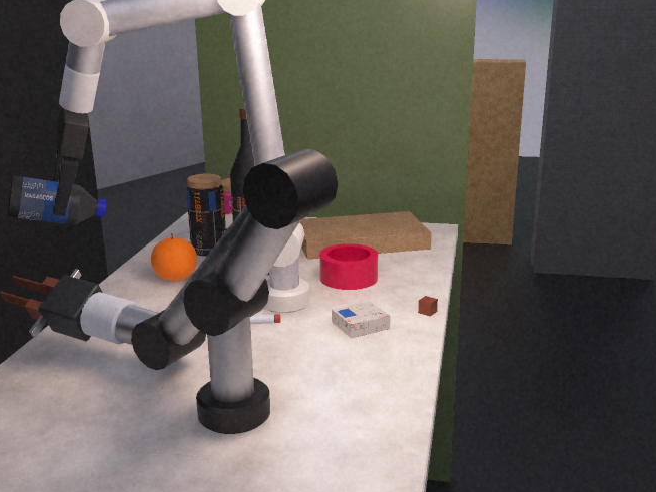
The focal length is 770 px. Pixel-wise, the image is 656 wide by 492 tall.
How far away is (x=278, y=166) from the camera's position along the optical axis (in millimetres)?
771

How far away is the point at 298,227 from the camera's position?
1.26 meters

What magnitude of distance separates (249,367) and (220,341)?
0.06 meters

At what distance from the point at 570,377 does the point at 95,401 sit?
200.3 cm

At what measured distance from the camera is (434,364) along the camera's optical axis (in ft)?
3.58

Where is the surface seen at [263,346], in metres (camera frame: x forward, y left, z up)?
(1.150, 0.096, -0.150)

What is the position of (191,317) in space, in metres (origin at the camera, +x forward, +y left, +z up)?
(0.903, 0.160, -0.084)

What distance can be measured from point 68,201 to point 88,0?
313 mm

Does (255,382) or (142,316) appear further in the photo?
(142,316)

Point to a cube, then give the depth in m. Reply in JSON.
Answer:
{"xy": [427, 306], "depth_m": 1.240}

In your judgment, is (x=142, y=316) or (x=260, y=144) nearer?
(x=142, y=316)

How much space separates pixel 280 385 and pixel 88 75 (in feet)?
1.75

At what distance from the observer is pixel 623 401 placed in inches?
97.80

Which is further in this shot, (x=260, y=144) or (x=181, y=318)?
(x=260, y=144)

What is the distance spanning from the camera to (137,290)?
4.458 ft

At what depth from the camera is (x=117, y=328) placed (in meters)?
1.06

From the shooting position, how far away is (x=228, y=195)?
1.65 meters

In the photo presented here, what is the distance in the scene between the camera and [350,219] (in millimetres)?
1609

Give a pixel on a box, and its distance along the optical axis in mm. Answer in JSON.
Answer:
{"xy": [361, 319], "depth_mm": 1179}
